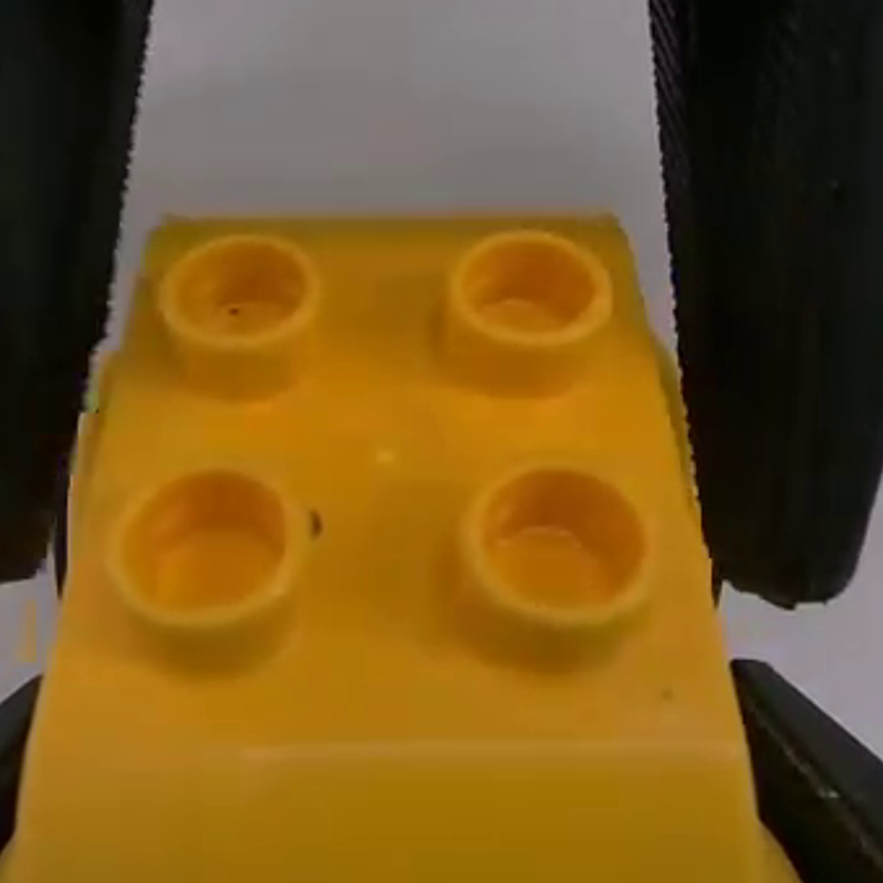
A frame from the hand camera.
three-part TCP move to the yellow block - left 0.001 m, then up 0.036 m, then back 0.033 m
